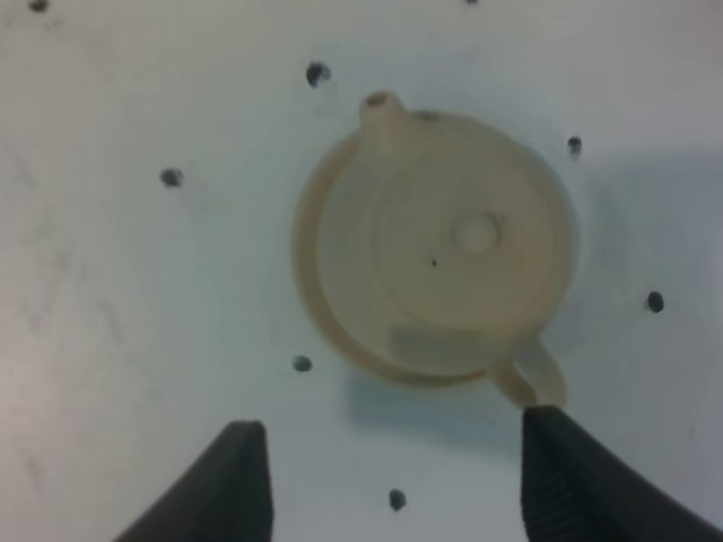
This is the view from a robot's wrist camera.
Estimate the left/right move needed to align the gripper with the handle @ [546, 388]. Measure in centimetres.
Close to 6.0 centimetres right.
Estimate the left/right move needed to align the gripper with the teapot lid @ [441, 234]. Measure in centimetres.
Close to 2.3 centimetres right.
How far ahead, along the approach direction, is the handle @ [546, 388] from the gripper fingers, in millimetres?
That'd be 94 millimetres.
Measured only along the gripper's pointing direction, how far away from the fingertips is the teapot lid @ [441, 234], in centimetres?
Something like 9.4 centimetres.
